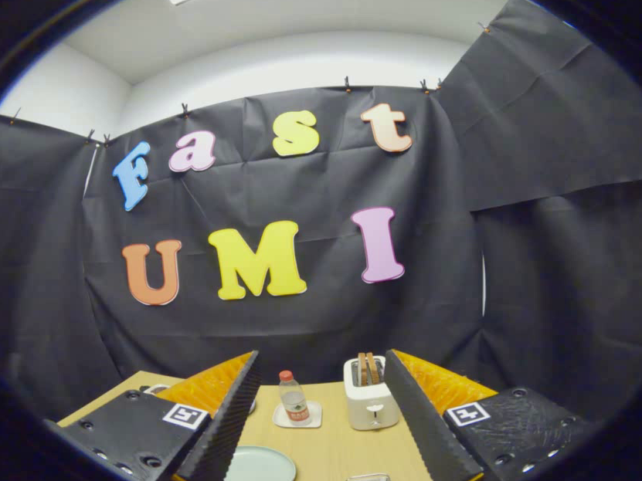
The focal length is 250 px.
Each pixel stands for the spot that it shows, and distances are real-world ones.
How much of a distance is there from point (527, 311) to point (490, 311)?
0.660 feet

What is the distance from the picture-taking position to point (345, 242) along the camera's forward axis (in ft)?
3.00

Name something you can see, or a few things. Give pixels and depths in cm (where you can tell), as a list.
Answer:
- pale green plate (259,470)
- white toaster (371,404): 41.6 cm
- wooden table (329,448)
- small water bottle (292,397)

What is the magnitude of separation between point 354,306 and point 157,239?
34.68 inches

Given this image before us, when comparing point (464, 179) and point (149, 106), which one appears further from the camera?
point (149, 106)

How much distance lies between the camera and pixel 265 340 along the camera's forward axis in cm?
86.5

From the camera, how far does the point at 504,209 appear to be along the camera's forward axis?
0.65 m

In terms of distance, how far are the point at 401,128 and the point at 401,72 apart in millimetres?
493

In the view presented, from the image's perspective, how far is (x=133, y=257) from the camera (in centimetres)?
88.6

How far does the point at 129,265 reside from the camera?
0.88 m

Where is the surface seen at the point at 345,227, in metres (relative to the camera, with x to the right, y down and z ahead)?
(0.092, -0.056, 0.926)

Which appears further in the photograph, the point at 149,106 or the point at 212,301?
the point at 149,106

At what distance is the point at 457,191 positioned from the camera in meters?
0.85

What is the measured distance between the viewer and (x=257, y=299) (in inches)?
35.12

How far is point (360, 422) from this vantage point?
41.8cm

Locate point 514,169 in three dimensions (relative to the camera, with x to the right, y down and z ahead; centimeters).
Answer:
(59.4, -25.8, 56.2)

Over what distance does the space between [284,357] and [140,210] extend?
97.1cm

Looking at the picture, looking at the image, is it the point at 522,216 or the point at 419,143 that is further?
the point at 419,143
